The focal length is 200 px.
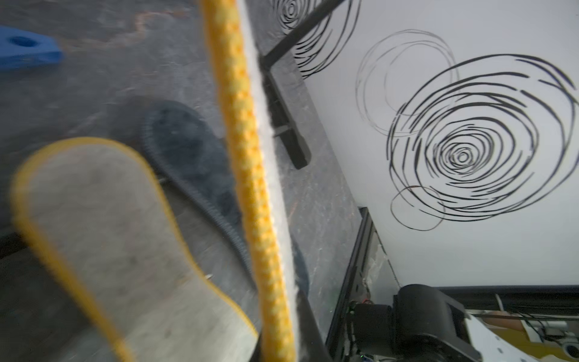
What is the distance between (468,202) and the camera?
0.460 m

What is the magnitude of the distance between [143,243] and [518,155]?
2.010 ft

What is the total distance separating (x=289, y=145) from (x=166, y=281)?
0.240m

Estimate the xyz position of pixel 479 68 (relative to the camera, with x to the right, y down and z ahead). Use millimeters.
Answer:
(358, -202, 377)

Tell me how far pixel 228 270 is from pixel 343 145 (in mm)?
437

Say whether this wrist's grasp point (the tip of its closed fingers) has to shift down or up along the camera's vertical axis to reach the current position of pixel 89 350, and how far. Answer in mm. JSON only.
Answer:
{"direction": "down", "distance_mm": 39}

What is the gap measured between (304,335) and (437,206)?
0.559 metres

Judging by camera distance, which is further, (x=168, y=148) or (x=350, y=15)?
(x=350, y=15)

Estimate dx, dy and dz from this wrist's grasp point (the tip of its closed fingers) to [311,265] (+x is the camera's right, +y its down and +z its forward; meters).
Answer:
(0.036, 0.065, 0.207)

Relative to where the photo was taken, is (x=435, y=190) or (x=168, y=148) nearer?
(x=168, y=148)

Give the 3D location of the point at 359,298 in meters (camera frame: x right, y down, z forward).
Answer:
(0.129, 0.195, 0.366)

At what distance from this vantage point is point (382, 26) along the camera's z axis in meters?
0.421

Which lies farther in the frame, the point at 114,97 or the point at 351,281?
the point at 351,281

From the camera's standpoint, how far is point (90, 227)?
0.110 meters

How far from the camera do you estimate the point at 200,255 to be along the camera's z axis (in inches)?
7.08

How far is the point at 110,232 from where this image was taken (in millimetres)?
117

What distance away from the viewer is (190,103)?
8.42 inches

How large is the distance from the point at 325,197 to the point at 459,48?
1.189ft

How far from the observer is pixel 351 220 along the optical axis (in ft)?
1.532

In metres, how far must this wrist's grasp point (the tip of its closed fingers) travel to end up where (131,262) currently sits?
0.100

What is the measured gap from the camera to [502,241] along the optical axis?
45.6 centimetres

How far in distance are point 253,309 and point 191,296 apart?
0.079m

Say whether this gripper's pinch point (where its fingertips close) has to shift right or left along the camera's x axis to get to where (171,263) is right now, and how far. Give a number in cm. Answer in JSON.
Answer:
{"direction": "left", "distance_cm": 8.2}

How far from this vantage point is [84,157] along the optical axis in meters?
0.111

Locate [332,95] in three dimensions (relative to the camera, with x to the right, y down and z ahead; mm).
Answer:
(114, -208, 510)

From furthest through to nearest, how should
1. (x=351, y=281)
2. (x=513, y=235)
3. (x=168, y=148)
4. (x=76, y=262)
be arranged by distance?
(x=513, y=235) → (x=351, y=281) → (x=168, y=148) → (x=76, y=262)

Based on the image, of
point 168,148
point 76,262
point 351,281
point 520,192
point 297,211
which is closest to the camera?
point 76,262
